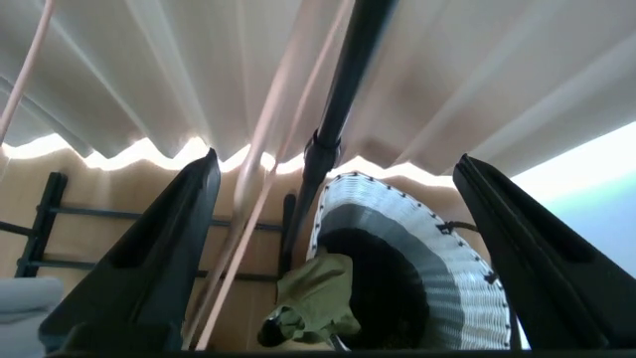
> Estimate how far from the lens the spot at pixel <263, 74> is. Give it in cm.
72.2 centimetres.
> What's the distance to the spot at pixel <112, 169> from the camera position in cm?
97.1 centimetres.
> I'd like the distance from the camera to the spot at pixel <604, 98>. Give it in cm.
67.9 centimetres.
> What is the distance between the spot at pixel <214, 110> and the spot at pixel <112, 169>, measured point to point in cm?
38.7 centimetres.
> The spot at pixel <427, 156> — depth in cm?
105.9 centimetres.
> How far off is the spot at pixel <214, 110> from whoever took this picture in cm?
87.3 centimetres.
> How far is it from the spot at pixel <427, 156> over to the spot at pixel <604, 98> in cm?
46.3 centimetres.
